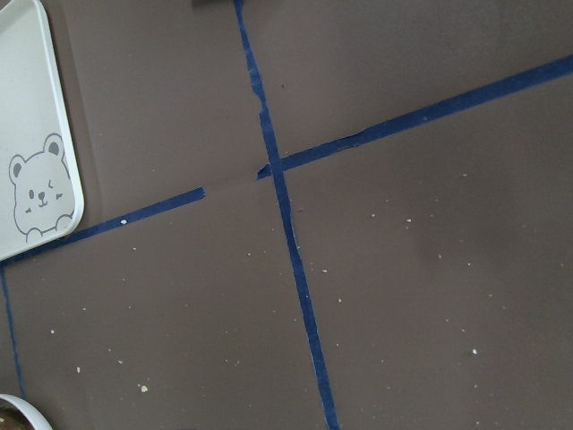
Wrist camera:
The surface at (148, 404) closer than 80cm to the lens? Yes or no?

yes

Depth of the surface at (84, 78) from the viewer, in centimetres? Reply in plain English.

The distance between the lens and the surface at (84, 78) is 42.0cm.

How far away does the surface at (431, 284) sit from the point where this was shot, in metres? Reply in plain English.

The surface at (431, 284) is at a depth of 0.270m.

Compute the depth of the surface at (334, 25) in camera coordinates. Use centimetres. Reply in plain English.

The z-distance from the camera to the surface at (334, 25) is 29.5cm.

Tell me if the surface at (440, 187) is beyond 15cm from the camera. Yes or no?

yes

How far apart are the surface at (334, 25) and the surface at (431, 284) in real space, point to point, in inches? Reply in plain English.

distance from the surface at (334, 25) to the surface at (431, 284) is roughly 7.6in

